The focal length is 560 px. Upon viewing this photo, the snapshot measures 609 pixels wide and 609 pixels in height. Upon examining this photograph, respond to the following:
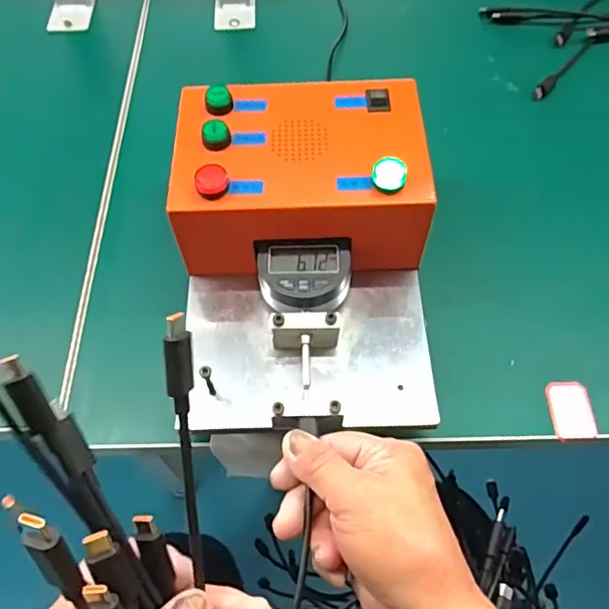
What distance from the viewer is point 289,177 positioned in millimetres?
323

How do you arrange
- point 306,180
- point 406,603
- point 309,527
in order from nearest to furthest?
point 406,603, point 309,527, point 306,180

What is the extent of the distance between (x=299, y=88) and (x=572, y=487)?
0.930 meters

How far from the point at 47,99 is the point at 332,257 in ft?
2.851

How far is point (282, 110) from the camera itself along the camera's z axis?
350mm

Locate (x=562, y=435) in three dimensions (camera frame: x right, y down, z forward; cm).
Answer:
(15.3, 7.8, 33.5)

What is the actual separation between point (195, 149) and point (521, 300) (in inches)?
9.98

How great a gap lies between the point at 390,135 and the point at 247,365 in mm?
163

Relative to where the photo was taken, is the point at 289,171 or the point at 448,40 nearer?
the point at 289,171

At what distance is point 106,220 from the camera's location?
0.423 m

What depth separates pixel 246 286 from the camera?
1.195ft

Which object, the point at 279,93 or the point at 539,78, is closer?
the point at 279,93

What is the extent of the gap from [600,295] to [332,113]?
0.221 meters

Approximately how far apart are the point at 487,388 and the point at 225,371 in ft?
0.634

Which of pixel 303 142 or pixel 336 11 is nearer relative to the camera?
pixel 303 142

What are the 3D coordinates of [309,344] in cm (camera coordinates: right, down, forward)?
(0.3, 2.3, 32.5)

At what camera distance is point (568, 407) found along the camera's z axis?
342 mm

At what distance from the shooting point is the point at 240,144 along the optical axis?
33.6cm

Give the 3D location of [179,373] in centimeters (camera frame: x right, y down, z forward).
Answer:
(-4.2, 2.3, 18.6)

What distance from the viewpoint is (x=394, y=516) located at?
24.5cm

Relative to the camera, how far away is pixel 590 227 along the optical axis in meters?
0.416

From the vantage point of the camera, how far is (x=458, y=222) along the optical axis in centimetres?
44.7

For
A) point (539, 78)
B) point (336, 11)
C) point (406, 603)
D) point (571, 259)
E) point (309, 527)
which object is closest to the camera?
point (406, 603)
